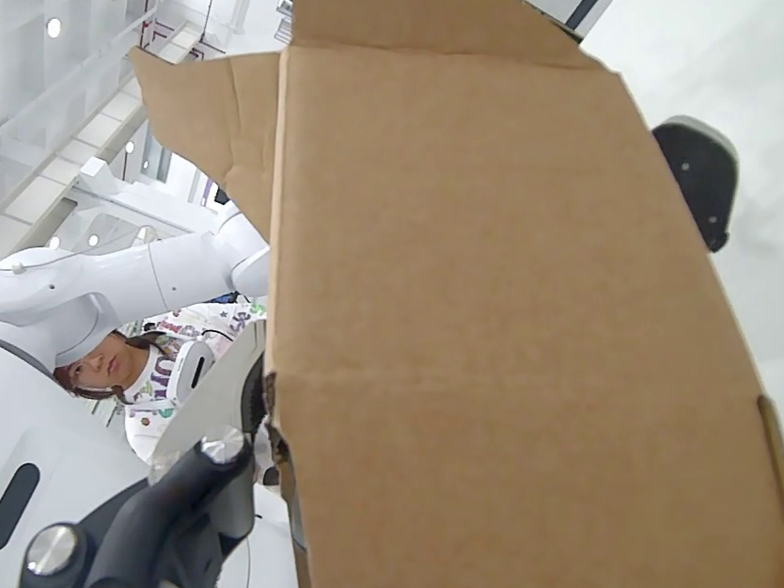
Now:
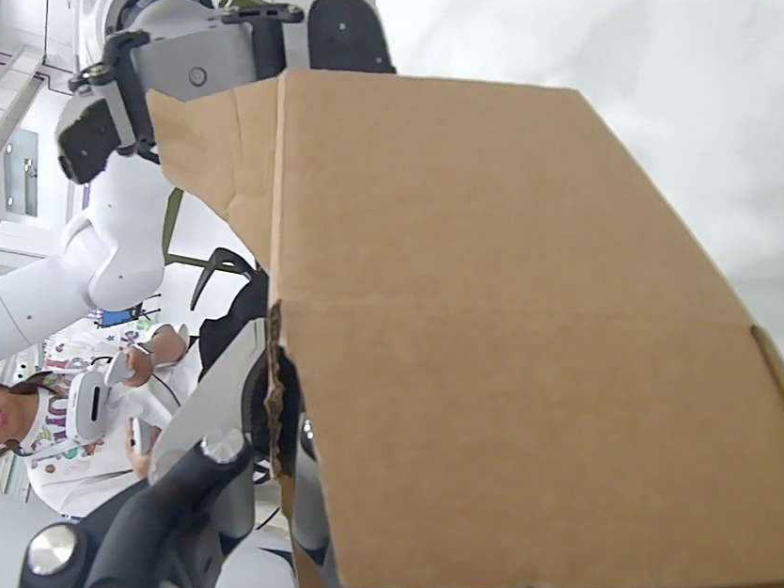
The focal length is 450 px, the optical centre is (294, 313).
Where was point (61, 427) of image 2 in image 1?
[163, 386]
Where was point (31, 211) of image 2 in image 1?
[161, 177]
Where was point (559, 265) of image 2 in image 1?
moved
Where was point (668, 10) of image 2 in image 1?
out of view
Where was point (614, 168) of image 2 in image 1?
moved
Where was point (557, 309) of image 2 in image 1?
moved
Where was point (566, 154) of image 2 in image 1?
moved
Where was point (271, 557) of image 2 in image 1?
hidden
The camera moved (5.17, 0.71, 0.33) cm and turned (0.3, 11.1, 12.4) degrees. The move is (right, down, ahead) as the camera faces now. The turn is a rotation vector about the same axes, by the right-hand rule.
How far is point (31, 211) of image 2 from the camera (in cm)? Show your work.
In image 1: (161, 177)
Lens distortion: small
With the camera's turn undone = (161, 177) rotated by (-0.3, -11.1, -12.4) degrees = (31, 212)
Parallax in y = 212 − 211 = 1 px, too small to triangulate
Estimated depth ≈ 573.0 cm
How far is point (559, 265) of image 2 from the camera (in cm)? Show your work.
In image 1: it moved, so can't triangulate
Estimated depth ≈ 7.5 cm
